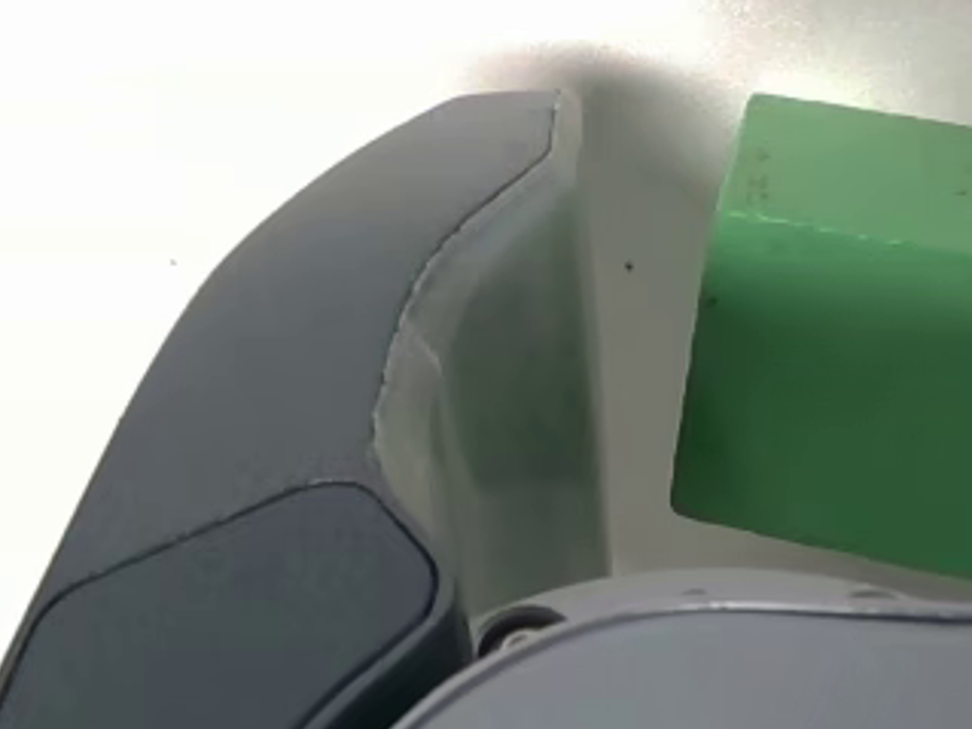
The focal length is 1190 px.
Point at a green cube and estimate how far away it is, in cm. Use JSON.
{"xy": [882, 349], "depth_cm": 12.4}
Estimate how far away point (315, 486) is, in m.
0.076
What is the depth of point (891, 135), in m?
0.147
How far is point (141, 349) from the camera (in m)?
0.200
